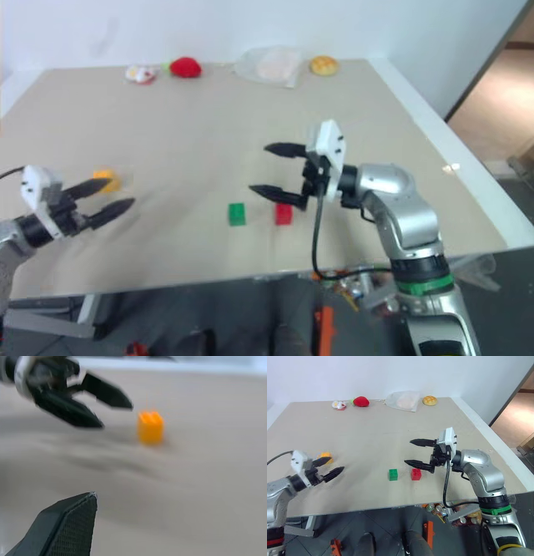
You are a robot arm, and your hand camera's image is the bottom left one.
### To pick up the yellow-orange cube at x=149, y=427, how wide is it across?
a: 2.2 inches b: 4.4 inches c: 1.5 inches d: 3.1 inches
c

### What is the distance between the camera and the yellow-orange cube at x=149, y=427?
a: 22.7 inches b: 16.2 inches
b

